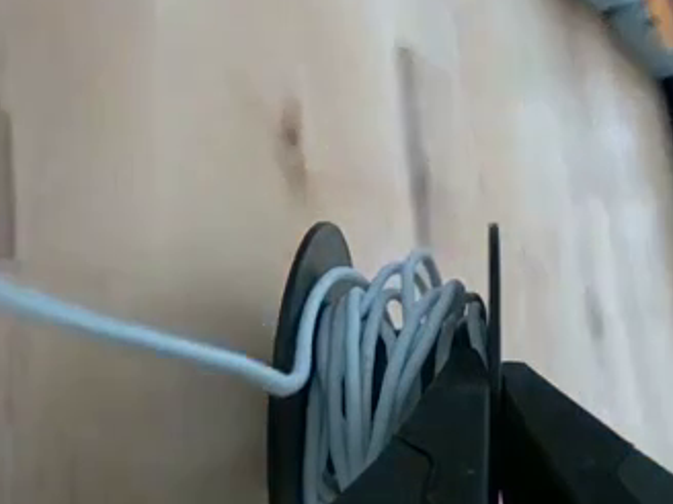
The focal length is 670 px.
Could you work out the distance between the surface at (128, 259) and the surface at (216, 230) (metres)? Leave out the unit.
0.023
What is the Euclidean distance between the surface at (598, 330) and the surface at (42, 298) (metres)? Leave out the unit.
0.254
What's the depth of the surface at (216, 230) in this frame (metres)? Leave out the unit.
0.155
